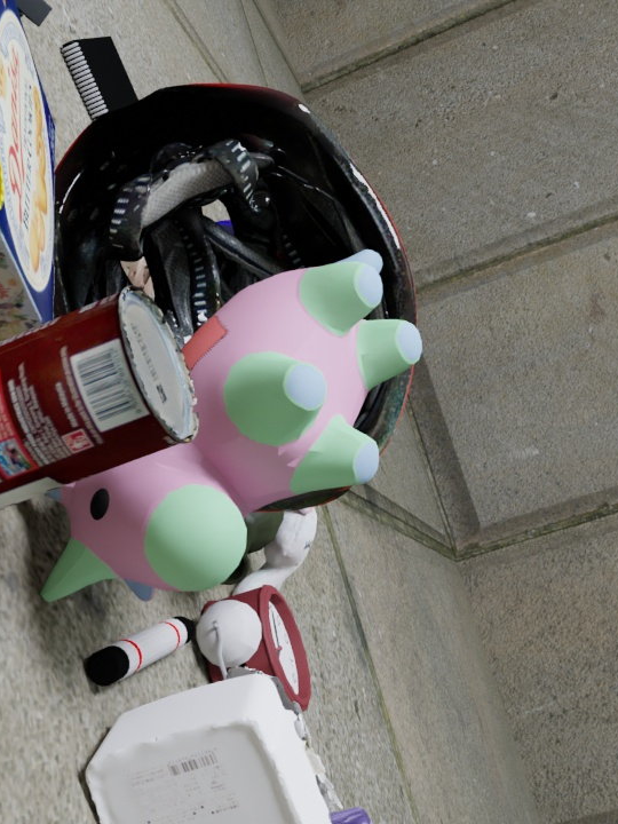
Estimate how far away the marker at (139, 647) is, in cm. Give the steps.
Opposite edges: (86, 676), (195, 626)
Actual span parallel to the image plane ≈ 6.9 cm
Span in pixels = √((195 − 86)² + (676 − 626)²) = 120 px
Focal length ≈ 1050 px
Distance = focal length × actual span ÷ span in pixels = 1050 × 6.9 ÷ 120 = 60.4 cm
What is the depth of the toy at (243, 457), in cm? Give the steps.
Opposite edges: (42, 596), (418, 328)
Actual span parallel to the image plane ≈ 23.7 cm
Span in pixels = √((418 − 42)² + (596 − 328)²) = 462 px
Distance = focal length × actual span ÷ span in pixels = 1050 × 23.7 ÷ 462 = 53.9 cm
